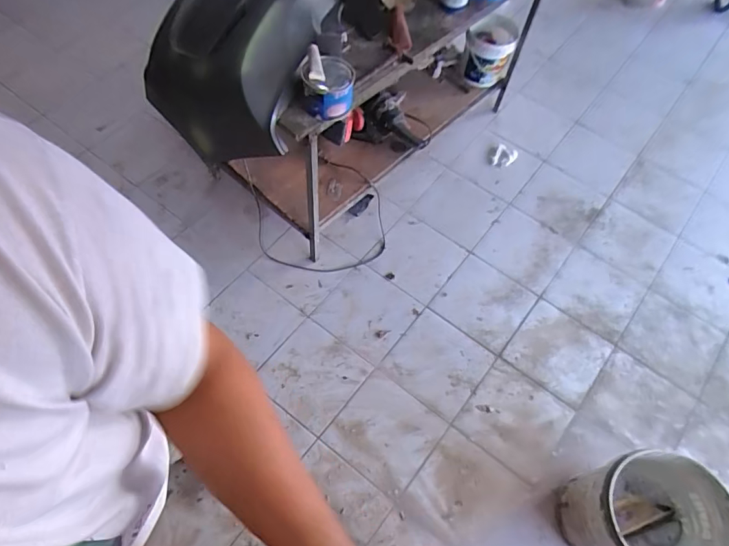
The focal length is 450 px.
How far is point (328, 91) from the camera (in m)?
1.07
